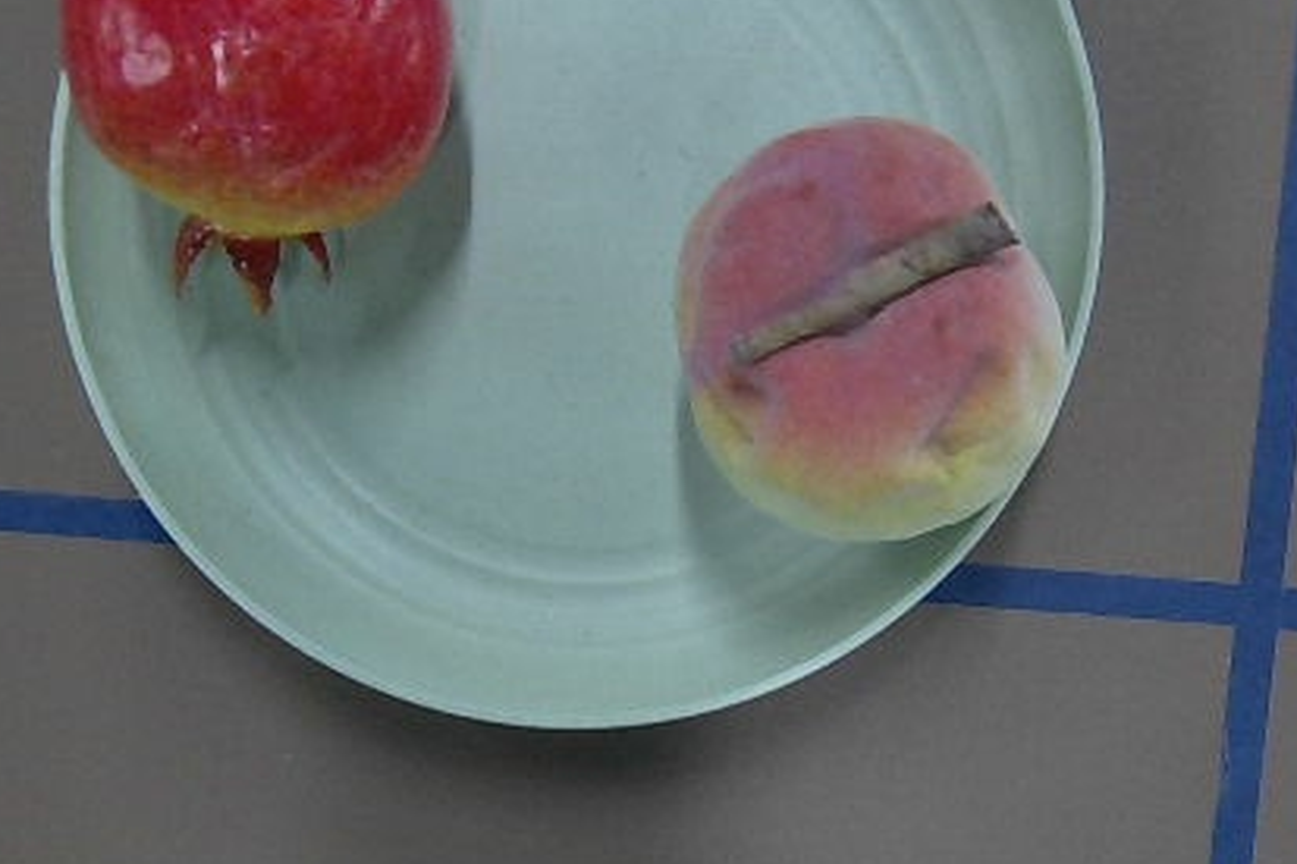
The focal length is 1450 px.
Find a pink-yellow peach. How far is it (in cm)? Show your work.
Position in the image: (868, 406)
Opposite edges: (767, 146), (954, 519)
Size in the image = √((954 - 767)² + (519 - 146)²) = 417 px
True size ≈ 8.1 cm
Distance from the camera = focal length · true size / size in the image = 1450 · 8.1 / 417 = 28.2 cm
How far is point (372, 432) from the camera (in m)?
0.341
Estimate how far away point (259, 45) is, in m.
0.269
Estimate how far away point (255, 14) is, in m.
0.267
